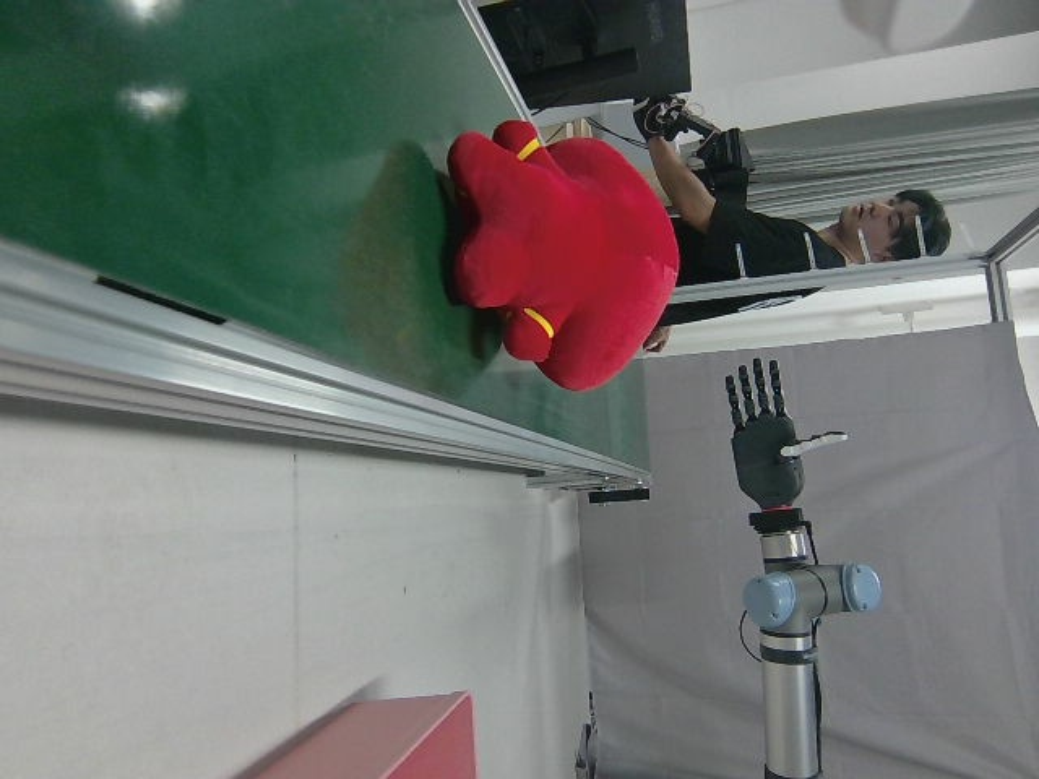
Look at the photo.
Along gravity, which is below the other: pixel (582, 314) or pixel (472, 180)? pixel (472, 180)
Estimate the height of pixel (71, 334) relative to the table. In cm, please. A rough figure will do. around 0 centimeters
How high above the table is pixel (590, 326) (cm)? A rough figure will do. around 6 centimeters
